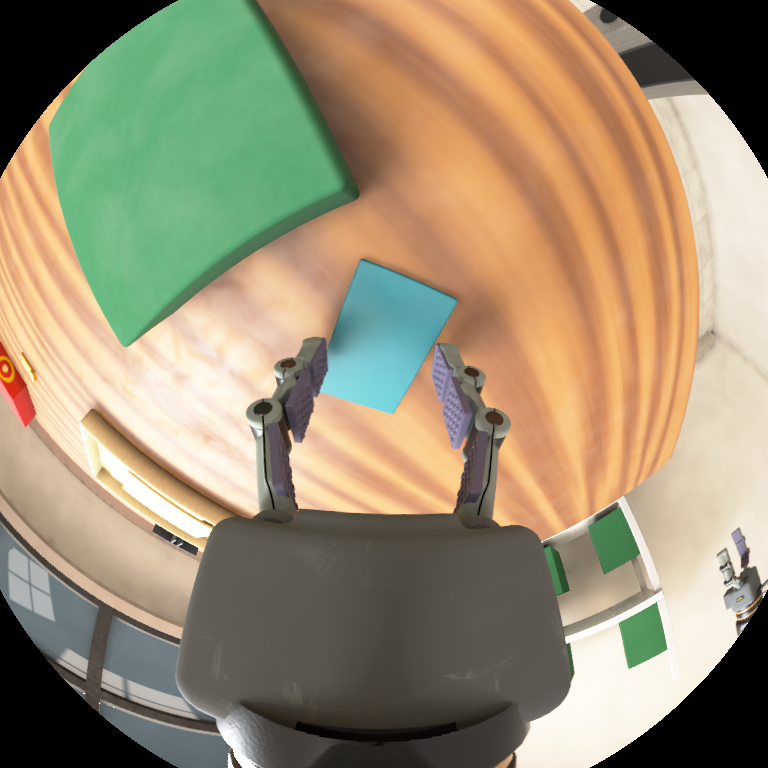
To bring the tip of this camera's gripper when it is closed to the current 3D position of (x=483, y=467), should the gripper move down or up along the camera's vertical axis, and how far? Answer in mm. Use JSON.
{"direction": "down", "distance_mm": 34}

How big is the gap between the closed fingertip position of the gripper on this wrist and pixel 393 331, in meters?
0.028

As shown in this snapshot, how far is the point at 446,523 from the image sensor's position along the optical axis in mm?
52

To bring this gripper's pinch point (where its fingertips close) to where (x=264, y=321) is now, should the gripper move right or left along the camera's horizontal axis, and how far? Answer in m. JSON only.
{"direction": "left", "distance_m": 0.073}

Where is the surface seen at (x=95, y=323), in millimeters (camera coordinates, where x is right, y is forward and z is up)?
(-277, 136, 58)

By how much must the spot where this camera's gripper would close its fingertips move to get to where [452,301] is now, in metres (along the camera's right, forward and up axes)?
(0.041, 0.001, 0.040)

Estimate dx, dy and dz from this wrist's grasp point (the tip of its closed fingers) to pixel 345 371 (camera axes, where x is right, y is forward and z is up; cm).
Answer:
(-2.3, 2.9, 0.1)

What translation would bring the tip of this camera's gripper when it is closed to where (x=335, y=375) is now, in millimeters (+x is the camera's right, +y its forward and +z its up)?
(-30, 31, -2)

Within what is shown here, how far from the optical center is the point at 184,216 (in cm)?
6.5

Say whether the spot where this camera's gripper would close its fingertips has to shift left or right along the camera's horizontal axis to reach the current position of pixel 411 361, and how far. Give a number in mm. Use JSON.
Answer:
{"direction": "right", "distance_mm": 20}

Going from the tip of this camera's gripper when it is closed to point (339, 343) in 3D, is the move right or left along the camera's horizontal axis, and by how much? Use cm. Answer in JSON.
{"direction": "left", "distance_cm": 2.5}

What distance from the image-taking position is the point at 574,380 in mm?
177

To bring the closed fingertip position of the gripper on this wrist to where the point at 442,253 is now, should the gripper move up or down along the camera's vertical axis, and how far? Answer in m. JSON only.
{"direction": "up", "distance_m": 0.063}

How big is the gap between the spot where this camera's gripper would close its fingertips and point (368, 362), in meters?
0.027

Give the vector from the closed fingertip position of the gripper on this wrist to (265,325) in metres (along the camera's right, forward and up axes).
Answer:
(-0.073, 0.012, 0.030)

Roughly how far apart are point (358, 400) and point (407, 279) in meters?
0.090

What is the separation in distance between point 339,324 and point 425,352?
55 mm

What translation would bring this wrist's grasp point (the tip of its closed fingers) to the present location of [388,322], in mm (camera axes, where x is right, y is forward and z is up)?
(5, 9, 28)

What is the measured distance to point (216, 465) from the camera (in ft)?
0.805

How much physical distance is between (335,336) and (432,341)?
0.059 metres
